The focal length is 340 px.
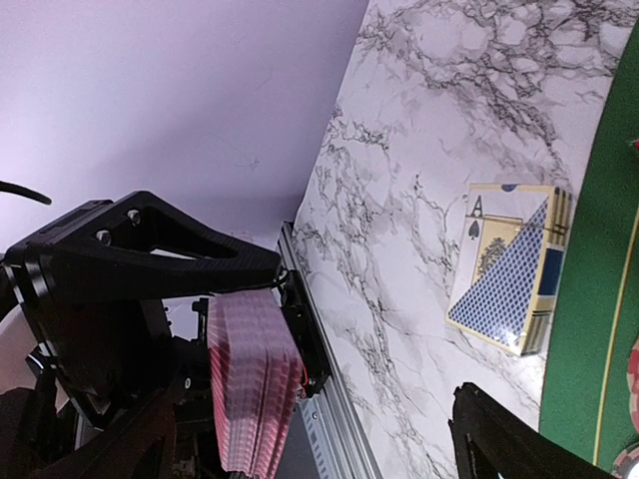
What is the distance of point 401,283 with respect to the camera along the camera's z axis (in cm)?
28.9

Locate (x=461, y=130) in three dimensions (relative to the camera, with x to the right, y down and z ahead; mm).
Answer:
(115, -82, 237)

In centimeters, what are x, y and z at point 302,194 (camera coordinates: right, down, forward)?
(-1.7, -7.7, 61.5)

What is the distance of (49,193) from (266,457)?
61.9cm

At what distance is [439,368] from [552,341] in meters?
0.097

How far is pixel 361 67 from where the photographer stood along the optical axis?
16.15 inches

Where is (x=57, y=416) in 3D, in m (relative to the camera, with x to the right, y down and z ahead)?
(-0.088, 0.062, 0.085)

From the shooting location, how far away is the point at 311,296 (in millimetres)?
475

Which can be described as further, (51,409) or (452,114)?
(452,114)

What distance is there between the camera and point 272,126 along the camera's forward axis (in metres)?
0.528

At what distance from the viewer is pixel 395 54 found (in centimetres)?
33.3

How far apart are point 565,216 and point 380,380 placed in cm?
21.5

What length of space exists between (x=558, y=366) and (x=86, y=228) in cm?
22.6

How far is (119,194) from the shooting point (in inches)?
20.90

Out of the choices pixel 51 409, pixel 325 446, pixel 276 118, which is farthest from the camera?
pixel 276 118

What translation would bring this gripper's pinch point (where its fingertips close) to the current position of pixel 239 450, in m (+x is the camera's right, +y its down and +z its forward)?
(-0.025, 0.017, 0.002)

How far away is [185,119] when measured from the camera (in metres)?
0.487

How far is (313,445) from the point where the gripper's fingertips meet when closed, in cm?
37.8

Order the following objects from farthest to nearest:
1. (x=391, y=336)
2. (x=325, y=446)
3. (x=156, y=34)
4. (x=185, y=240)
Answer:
(x=156, y=34)
(x=325, y=446)
(x=391, y=336)
(x=185, y=240)

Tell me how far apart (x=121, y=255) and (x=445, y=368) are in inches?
8.64

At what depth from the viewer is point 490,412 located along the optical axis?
7.2 cm

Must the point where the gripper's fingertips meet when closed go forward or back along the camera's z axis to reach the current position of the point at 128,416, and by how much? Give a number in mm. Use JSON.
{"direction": "back", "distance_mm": 21}

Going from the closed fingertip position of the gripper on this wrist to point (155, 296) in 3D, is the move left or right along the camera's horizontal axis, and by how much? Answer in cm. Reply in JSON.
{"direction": "left", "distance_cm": 5.1}

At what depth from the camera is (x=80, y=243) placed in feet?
0.314

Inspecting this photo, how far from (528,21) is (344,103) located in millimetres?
295

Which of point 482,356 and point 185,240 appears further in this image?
point 482,356
